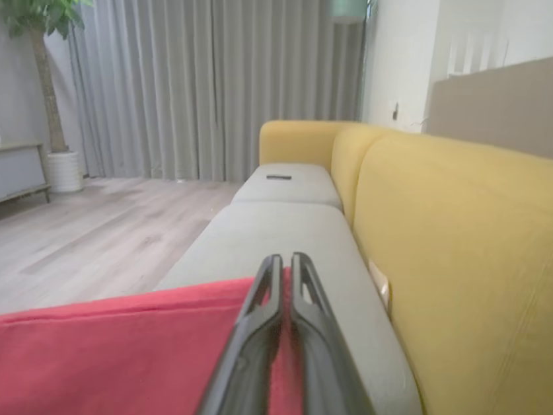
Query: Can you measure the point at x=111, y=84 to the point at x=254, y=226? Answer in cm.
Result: Straight line: 328.0 centimeters.
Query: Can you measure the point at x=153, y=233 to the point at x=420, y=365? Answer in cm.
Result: Straight line: 187.8 centimeters.
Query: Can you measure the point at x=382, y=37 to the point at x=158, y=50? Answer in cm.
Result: Straight line: 221.1 centimeters.
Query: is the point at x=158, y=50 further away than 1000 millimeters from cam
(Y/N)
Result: Y.
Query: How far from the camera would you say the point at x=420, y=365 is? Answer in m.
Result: 0.548 meters or so.
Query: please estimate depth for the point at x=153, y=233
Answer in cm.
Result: The point at x=153, y=233 sits about 210.2 centimeters away.
